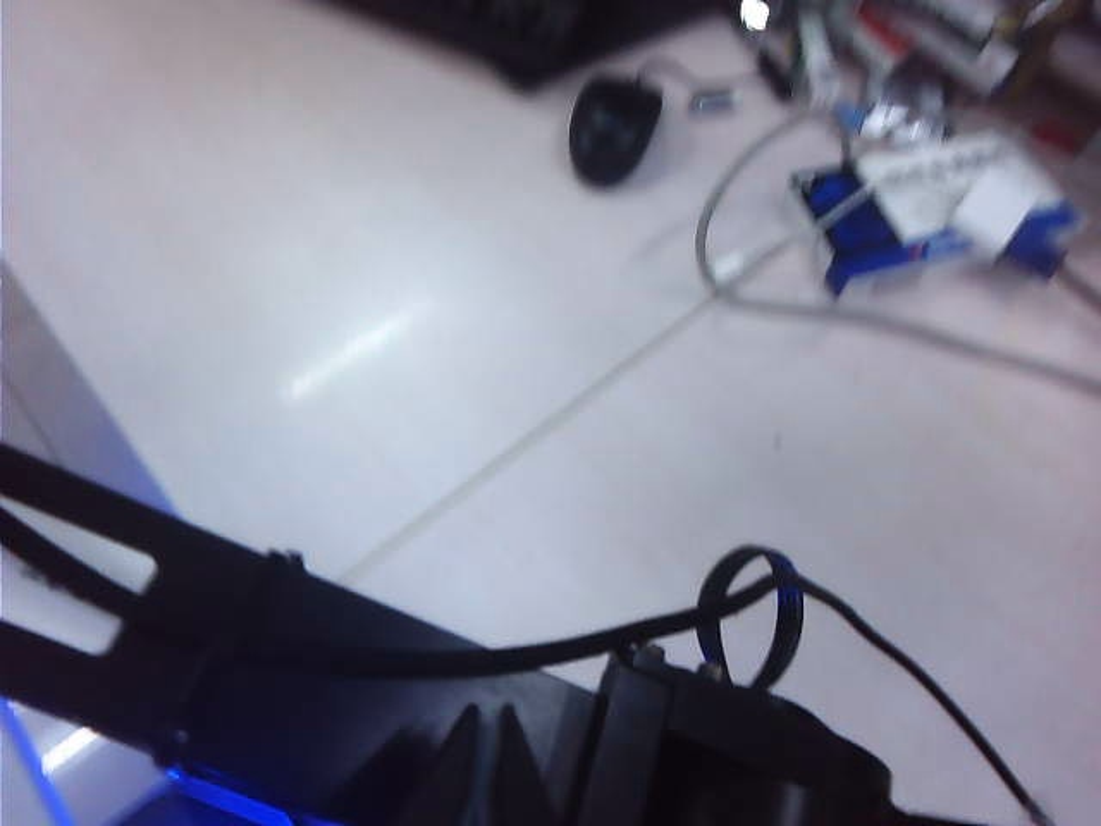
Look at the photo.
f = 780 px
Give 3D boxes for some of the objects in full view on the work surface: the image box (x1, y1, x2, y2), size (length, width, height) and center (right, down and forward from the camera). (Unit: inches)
- black computer mouse: [569, 76, 662, 186]; [3.3, 2.3, 1.4]; [1.8, -8.0, 22.7] in

